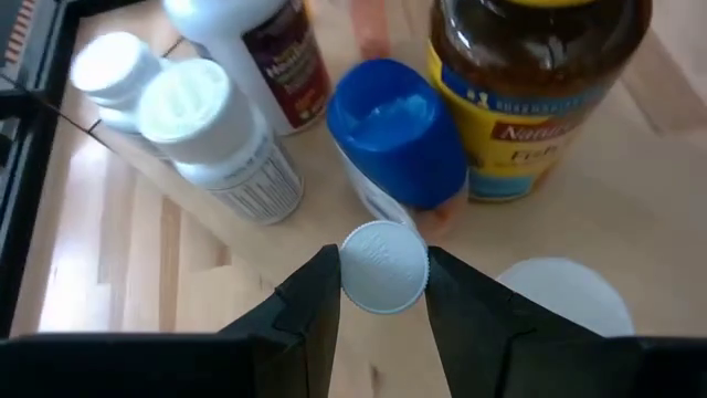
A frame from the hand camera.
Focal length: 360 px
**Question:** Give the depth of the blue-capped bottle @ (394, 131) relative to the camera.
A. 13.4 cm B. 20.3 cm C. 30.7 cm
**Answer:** A

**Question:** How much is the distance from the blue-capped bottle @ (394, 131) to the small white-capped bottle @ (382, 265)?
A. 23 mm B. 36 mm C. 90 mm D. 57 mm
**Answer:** D

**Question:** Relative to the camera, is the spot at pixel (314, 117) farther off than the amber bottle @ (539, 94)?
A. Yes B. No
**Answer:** A

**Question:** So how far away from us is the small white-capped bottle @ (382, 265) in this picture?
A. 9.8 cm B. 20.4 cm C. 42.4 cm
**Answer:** A

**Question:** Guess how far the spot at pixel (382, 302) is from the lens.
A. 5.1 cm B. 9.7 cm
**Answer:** B

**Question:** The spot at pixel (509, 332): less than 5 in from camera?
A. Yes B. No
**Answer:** A

